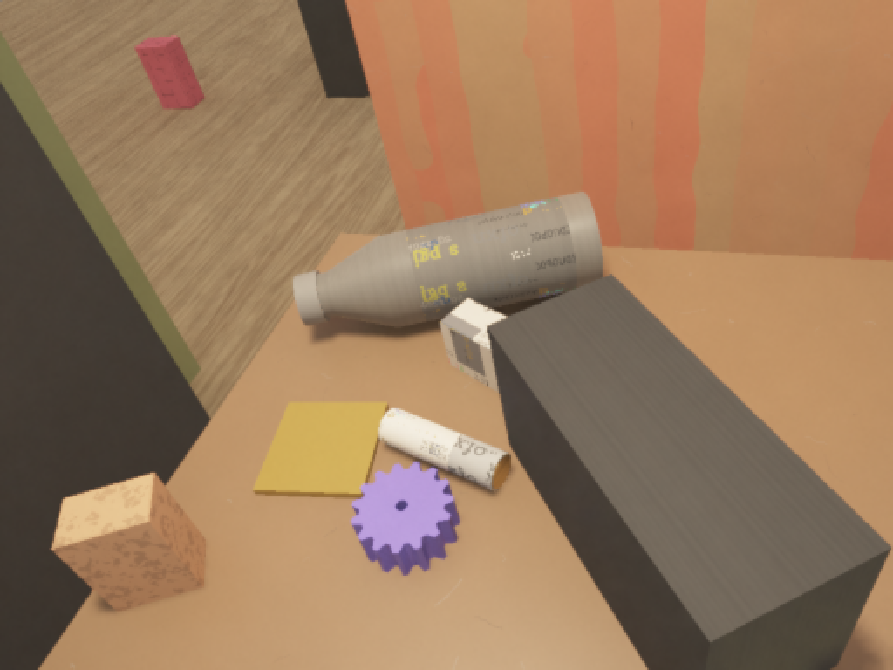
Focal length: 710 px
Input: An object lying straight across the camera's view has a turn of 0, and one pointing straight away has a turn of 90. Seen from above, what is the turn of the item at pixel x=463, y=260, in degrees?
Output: 6°
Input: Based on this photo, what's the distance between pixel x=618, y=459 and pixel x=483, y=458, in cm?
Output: 10 cm
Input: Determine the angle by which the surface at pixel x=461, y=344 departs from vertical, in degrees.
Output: 1°
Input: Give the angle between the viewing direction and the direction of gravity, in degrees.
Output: 48°
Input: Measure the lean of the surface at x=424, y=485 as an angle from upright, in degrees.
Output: 89°
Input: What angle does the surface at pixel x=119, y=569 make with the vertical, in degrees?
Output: 0°
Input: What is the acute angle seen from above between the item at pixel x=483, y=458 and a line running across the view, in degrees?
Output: 33°
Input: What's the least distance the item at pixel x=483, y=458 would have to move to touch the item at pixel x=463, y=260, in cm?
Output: 6 cm
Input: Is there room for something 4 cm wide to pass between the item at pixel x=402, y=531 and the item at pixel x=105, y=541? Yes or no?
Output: yes
